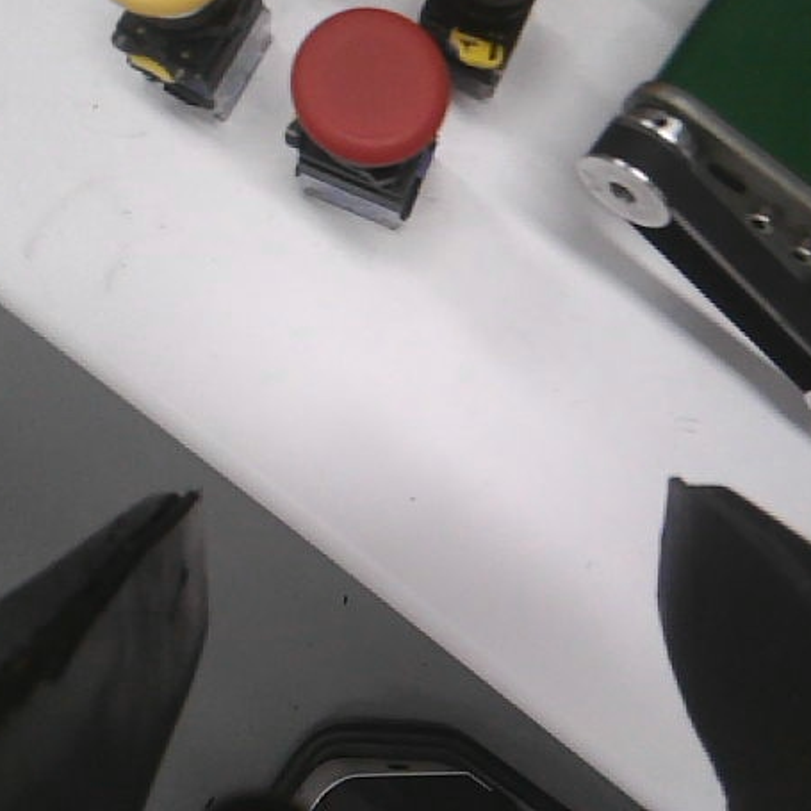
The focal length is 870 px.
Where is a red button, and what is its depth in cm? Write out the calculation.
Pixel: (369, 72)
Endpoints: (294, 61), (444, 112)
Apparent span = sqrt((444 - 294)**2 + (112 - 61)**2) = 158 px
Physical span ~ 3.8 cm
Distance = focal length * physical span / apparent span = 870 * 3.8 / 158 = 20.9 cm
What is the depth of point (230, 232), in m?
0.28
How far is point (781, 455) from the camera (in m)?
0.28
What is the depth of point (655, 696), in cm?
27.4
